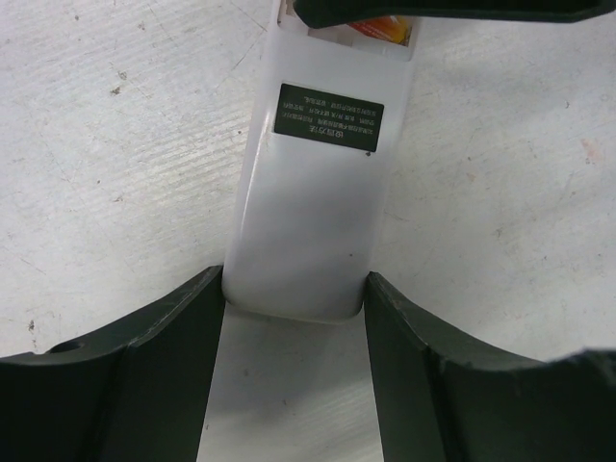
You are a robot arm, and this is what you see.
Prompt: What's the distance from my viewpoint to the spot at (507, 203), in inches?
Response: 6.3 inches.

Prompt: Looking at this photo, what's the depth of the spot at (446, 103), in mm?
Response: 152 millimetres.

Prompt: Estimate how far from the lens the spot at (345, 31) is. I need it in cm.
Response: 12.8 centimetres.

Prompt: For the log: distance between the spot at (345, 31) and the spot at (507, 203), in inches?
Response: 3.8 inches.

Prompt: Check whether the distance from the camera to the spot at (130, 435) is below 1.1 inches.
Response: No.

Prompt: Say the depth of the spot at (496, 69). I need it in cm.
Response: 15.2 centimetres.

